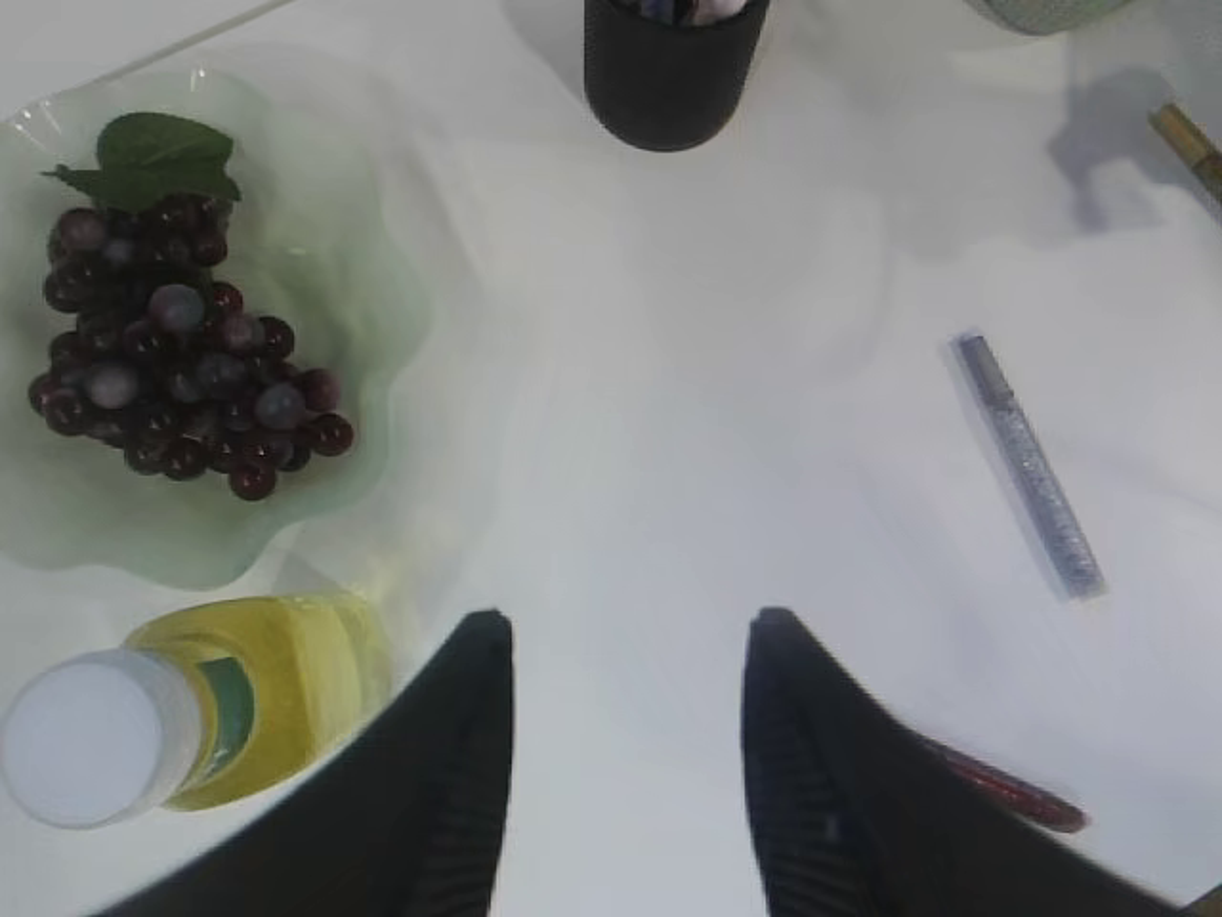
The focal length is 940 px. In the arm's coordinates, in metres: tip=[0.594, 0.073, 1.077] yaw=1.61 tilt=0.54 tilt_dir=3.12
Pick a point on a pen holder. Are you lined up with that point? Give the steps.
Pen holder: pixel (663, 85)
Going straight down, the gripper lands at: (595, 611)
Gap right in the image ≈ 0.027 m
Gap up in the image ≈ 0.227 m
Image right, in the arm's axes = (cos(yaw), sin(yaw)) = (cos(1.61), sin(1.61)) = (-0.039, 0.999)
Image up, in the arm's axes = (-sin(yaw), cos(yaw)) = (-0.999, -0.039)
Move = gap right × image right + gap up × image up = 0.027 × (-0.039, 0.999) + 0.227 × (-0.999, -0.039) = (-0.228, 0.018) m
Target = tip + move = (0.594, 0.073) + (-0.228, 0.018) = (0.366, 0.091) m
Distance to move = √((-0.228)² + 0.018²) = 0.229 m
Lined up (within 0.02 m)? 0.229 ≥ 0.02, so no
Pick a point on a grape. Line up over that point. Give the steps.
Grape: pixel (176, 306)
Going straight down, the gripper lands at: (595, 611)
Gap right in the image ≈ -0.160 m
Gap up in the image ≈ 0.115 m
Image right, in the arm's axes = (cos(yaw), sin(yaw)) = (cos(1.61), sin(1.61)) = (-0.039, 0.999)
Image up, in the arm's axes = (-sin(yaw), cos(yaw)) = (-0.999, -0.039)
Move = gap right × image right + gap up × image up = -0.160 × (-0.039, 0.999) + 0.115 × (-0.999, -0.039) = (-0.109, -0.164) m
Target = tip + move = (0.594, 0.073) + (-0.109, -0.164) = (0.485, -0.091) m
Distance to move = √((-0.109)² + (-0.164)²) = 0.197 m
Already lined up (within 0.02 m)? 0.197 ≥ 0.02, so no
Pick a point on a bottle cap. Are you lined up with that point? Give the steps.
Bottle cap: pixel (104, 734)
Going straight down, the gripper lands at: (595, 611)
Gap right in the image ≈ -0.116 m
Gap up in the image ≈ -0.022 m
Image right, in the arm's axes = (cos(yaw), sin(yaw)) = (cos(1.61), sin(1.61)) = (-0.039, 0.999)
Image up, in the arm's axes = (-sin(yaw), cos(yaw)) = (-0.999, -0.039)
Move = gap right × image right + gap up × image up = -0.116 × (-0.039, 0.999) + (-0.022) × (-0.999, -0.039) = (0.027, -0.115) m
Target = tip + move = (0.594, 0.073) + (0.027, -0.115) = (0.621, -0.042) m
Distance to move = √(0.027² + (-0.115)²) = 0.118 m
Lined up (within 0.02 m)? 0.118 ≥ 0.02, so no
